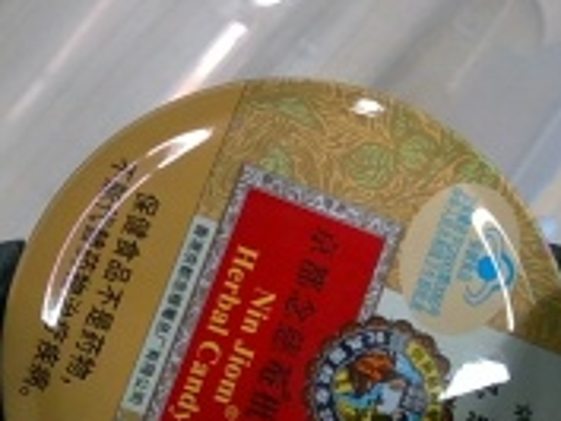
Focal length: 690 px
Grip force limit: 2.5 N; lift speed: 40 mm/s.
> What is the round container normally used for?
It is normally used to hold herbal candies.
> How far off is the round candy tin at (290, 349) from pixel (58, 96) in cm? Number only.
19.2
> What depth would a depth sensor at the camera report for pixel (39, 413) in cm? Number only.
7.5
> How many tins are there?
There is one tin.
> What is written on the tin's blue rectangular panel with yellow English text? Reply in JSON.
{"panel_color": "red", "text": "Nin Jiom Herbal Candy", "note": "The panel is red, not blue."}
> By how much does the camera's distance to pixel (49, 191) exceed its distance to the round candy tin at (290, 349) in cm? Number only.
15.6
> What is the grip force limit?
The grip force limit is 2.5 N.
